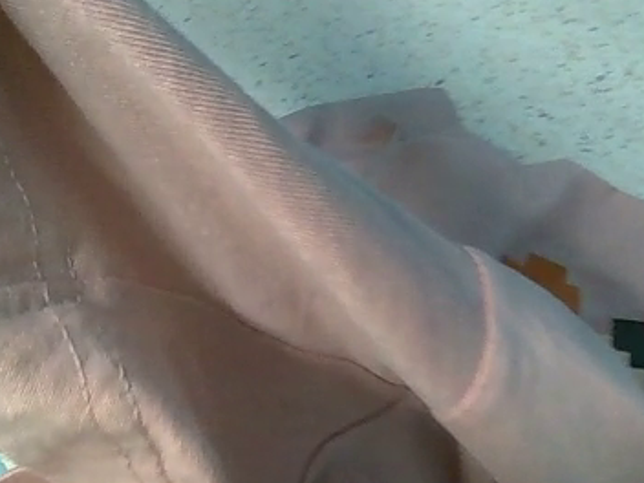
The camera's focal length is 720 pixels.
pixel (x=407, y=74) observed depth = 41.2 cm.
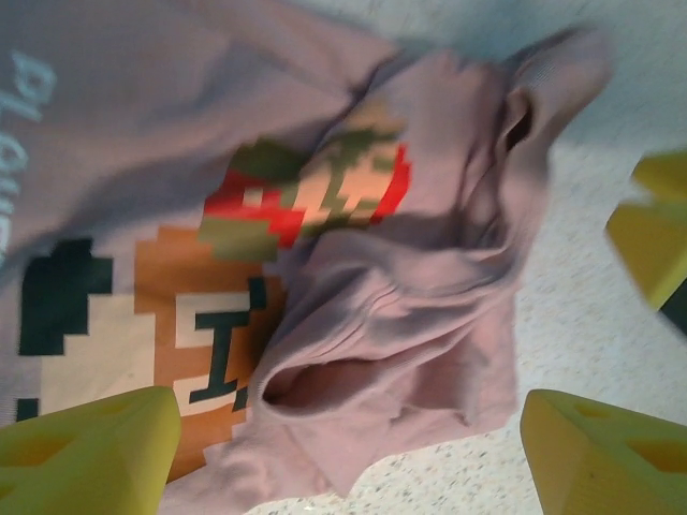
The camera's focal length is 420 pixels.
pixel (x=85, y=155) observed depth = 16.7 cm.
